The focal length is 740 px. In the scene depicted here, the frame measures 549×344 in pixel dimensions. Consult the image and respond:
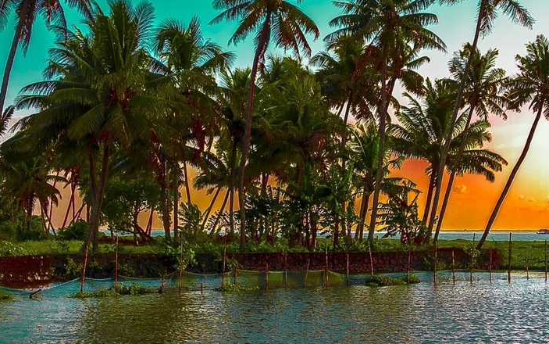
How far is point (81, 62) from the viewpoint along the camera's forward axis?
27571 mm

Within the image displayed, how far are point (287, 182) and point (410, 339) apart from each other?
26.6 m

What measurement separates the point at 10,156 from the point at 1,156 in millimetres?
490

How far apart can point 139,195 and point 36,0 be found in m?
17.7

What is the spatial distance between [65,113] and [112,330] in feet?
43.1

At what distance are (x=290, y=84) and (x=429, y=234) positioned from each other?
36.8 ft

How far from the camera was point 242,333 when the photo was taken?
17.0 metres

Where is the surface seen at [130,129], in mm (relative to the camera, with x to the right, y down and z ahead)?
(-5329, -1587, 27771)

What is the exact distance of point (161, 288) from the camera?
2625cm

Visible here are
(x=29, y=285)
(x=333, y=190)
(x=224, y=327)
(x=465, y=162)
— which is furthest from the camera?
(x=465, y=162)

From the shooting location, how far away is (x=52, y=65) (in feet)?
97.4

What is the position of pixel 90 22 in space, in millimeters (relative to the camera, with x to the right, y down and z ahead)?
(-6857, -5615, 28075)

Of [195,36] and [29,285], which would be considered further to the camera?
[195,36]

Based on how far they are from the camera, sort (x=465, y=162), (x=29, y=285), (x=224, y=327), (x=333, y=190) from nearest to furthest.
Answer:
(x=224, y=327)
(x=29, y=285)
(x=333, y=190)
(x=465, y=162)

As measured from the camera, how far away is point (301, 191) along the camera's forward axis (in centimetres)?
3563

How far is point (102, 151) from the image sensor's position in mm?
34350

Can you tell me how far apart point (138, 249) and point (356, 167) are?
1396cm

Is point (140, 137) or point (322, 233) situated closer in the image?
point (140, 137)

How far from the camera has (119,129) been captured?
26909 mm

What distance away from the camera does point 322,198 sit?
35.3m

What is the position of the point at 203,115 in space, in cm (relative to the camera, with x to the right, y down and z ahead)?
(-310, -250, 3273)

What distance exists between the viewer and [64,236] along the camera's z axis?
135 feet

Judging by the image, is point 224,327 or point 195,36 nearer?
point 224,327
